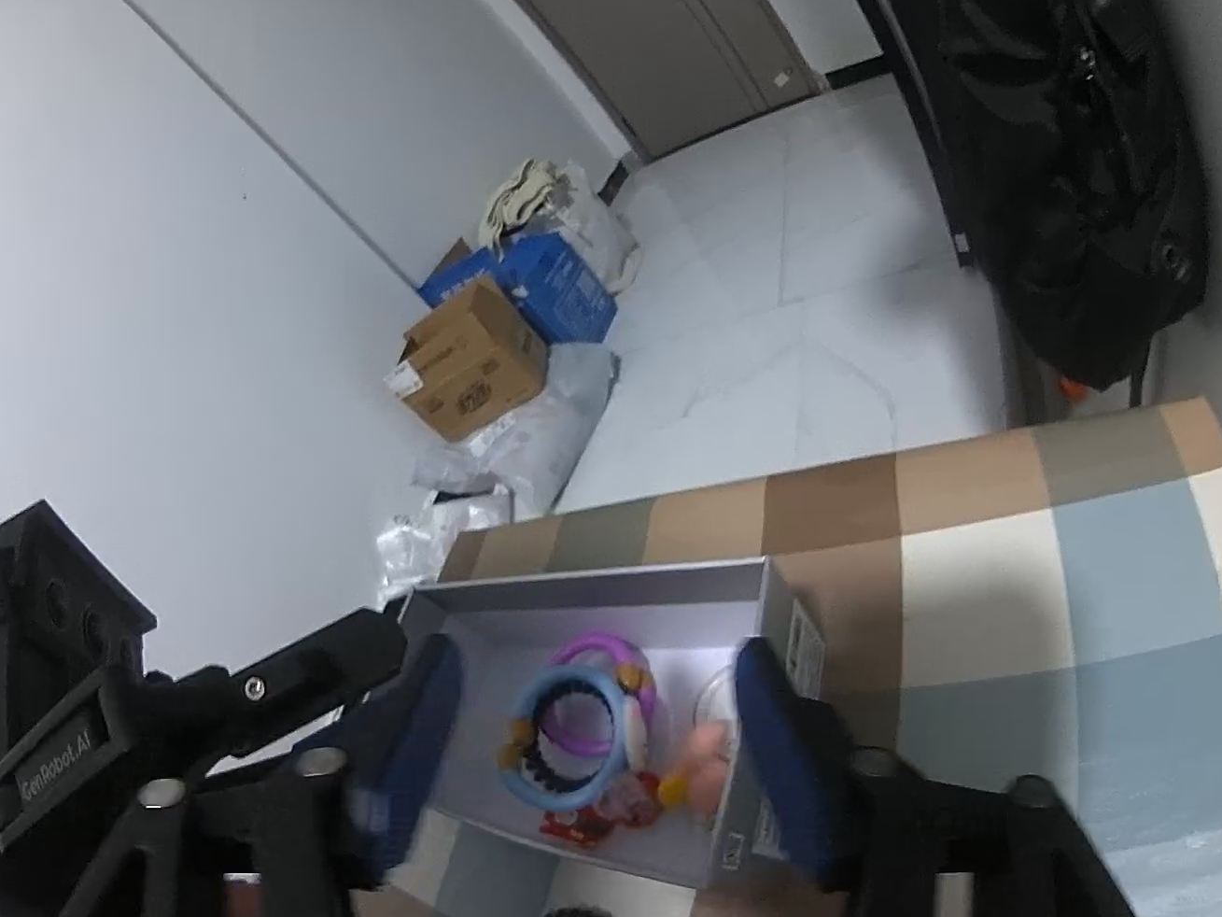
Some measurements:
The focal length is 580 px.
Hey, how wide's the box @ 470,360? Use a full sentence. The box @ 470,360 is roughly 29.2 centimetres across.
